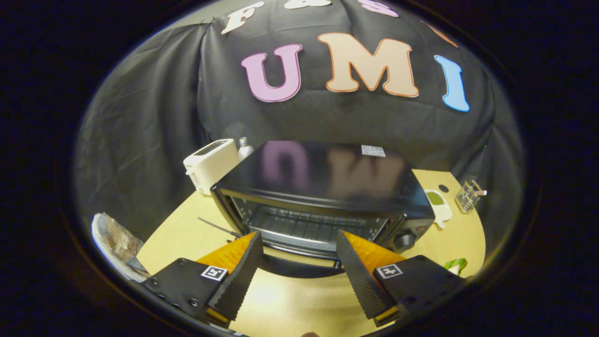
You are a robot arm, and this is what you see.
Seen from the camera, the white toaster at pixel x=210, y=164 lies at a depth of 438 millimetres.
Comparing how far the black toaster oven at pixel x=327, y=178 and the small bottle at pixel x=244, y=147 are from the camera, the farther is the small bottle.
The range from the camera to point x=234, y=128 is 704 millimetres.
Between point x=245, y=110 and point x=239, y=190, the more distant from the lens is point x=245, y=110.
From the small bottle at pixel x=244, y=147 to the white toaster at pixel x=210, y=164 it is 131 millimetres.
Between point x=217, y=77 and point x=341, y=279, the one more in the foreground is point x=341, y=279.
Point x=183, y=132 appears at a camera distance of 589 millimetres.
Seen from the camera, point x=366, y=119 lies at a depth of 514 millimetres.
